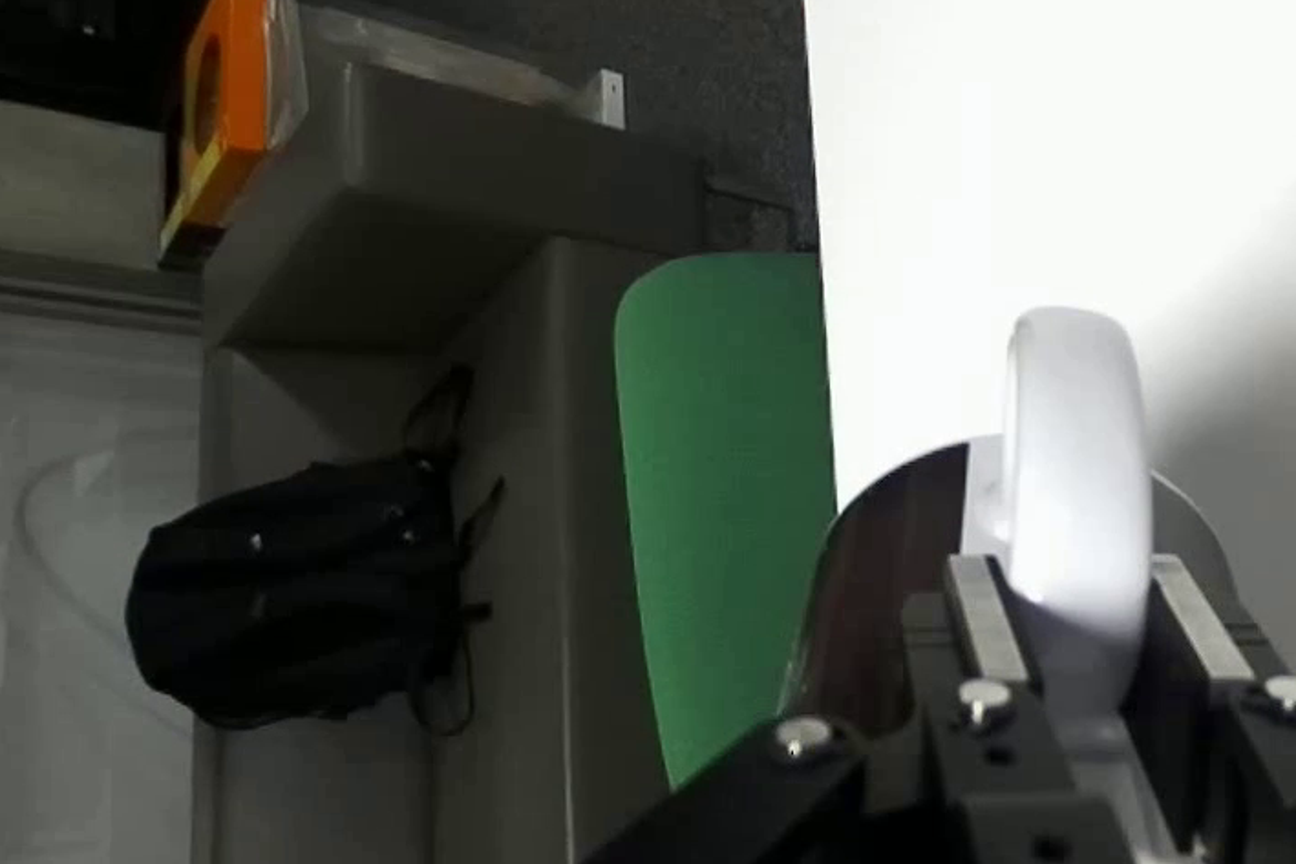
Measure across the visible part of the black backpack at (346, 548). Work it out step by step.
Physical size ≈ 47.0 cm
Endpoints: (146, 545), (471, 551)
Size in the image = √((471 - 146)² + (551 - 545)²) = 325 px
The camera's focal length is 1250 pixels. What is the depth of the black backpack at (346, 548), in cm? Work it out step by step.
Depth = focal length · physical size / size in the image = 1250 · 47.0 / 325 = 180.8 cm
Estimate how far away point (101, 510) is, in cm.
230.2
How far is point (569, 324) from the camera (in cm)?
156.5
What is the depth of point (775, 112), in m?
1.895
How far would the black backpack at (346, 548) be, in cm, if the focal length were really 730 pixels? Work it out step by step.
Depth = focal length · physical size / size in the image = 730 · 47.0 / 325 = 105.6 cm
